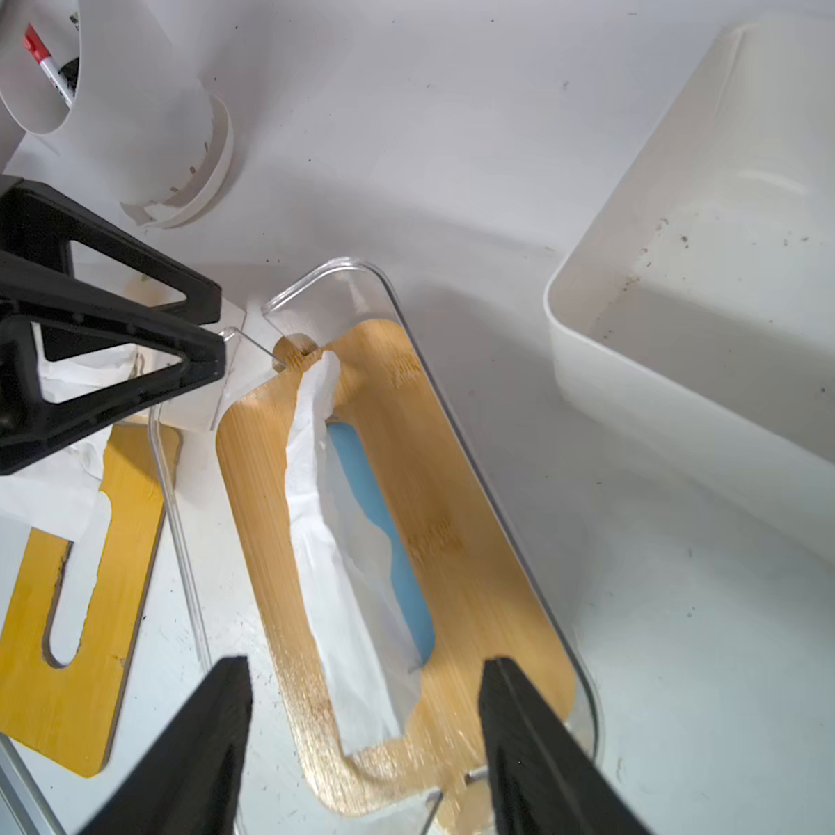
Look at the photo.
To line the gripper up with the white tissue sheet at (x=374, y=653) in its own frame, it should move 0.003 m right and 0.025 m down.
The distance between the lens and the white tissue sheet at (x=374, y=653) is 0.129 m.
